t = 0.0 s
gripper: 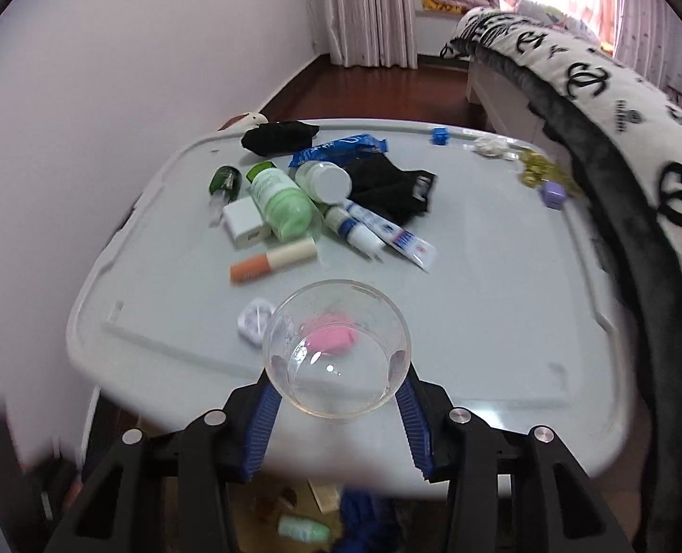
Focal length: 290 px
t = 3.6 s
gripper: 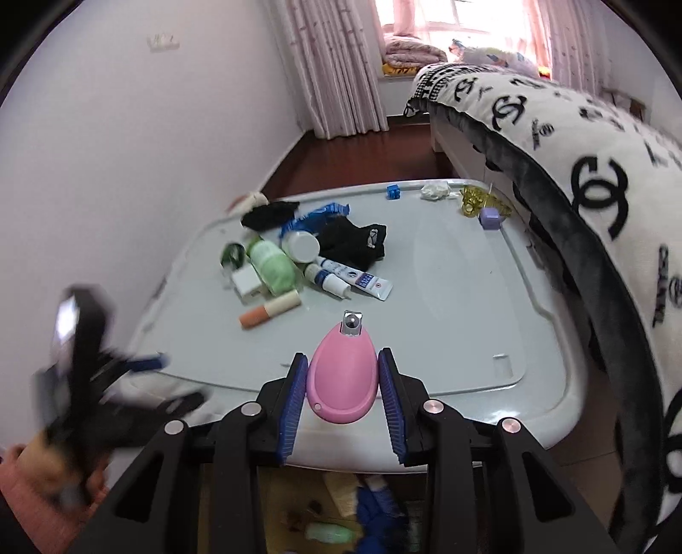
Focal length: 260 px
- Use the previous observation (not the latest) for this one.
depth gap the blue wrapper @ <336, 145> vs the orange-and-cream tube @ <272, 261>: 5.7 cm
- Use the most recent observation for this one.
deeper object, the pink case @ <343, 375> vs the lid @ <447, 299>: the lid
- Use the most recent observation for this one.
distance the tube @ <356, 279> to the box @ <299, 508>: 45.3 cm
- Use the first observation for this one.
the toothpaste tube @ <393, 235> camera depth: 26.3 cm
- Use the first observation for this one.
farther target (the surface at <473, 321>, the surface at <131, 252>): the surface at <131, 252>
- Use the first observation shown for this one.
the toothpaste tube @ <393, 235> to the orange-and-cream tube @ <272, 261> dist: 11.4 cm
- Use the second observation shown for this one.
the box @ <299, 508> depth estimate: 37.4 cm
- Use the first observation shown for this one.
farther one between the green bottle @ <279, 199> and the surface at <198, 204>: the surface at <198, 204>
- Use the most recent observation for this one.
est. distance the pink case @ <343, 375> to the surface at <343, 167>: 133.9 cm
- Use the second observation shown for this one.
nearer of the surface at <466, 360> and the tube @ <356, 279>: the surface at <466, 360>
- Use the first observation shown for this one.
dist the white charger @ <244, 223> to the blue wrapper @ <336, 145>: 14.1 cm
